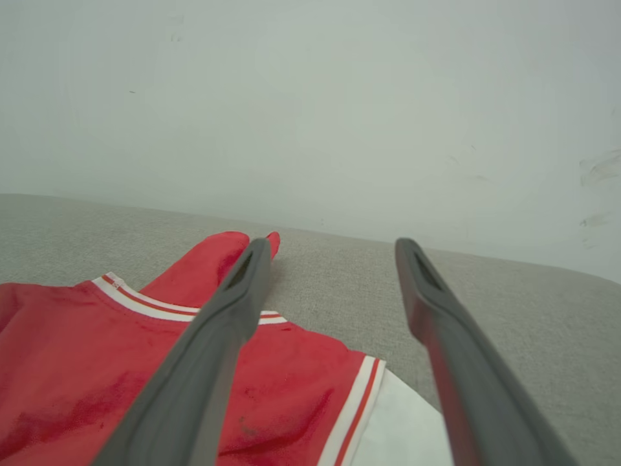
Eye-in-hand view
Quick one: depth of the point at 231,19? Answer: ~0.510 meters.
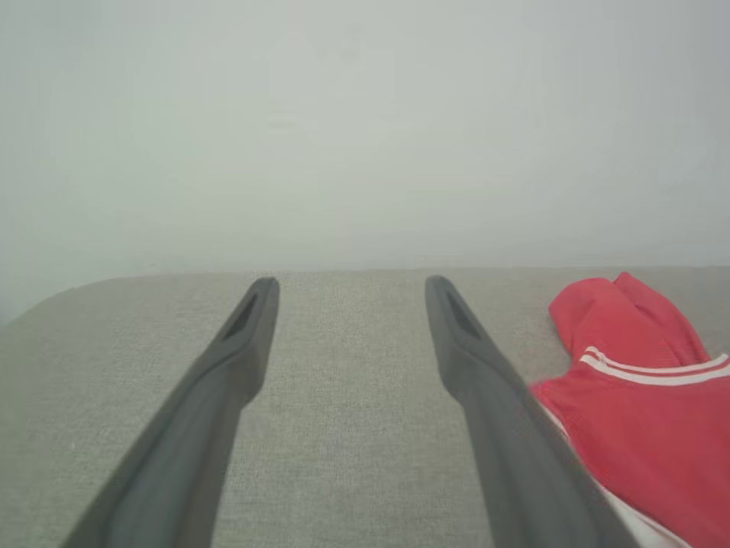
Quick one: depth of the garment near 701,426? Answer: ~0.214 meters.
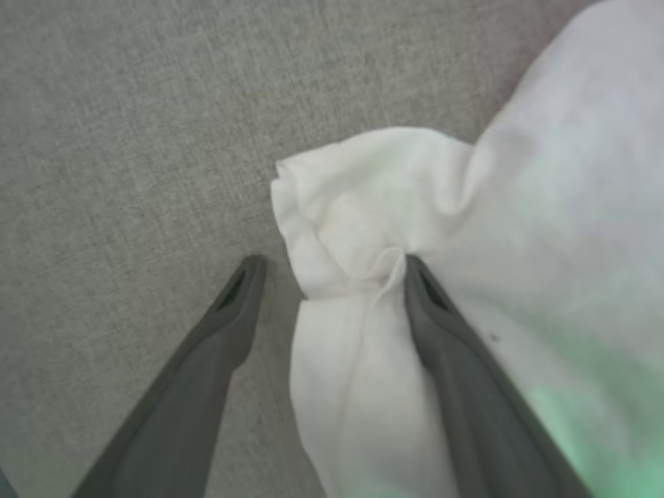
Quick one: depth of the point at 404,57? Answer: ~0.090 meters.
